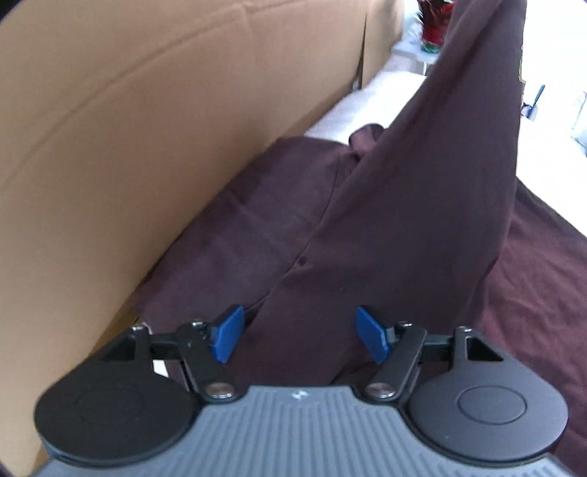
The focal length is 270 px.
How far does the camera sit from the white bed cover near [371, 106]? (in millimetres) Roughly is fine. 308 millimetres.
How far does the camera sit from the cardboard boxes near [128, 121]? (in millimetres) Roughly is fine. 110 millimetres.
How far does the camera sit from pixel [299, 349]? (in millimetres) Roughly is fine. 139 millimetres.
How far does the camera sit from pixel [151, 239]? (in millimetres) Roughly is fine. 171 millimetres.
How far does the camera sit from pixel [313, 116]? (in millimetres) Roughly is fine. 288 millimetres.
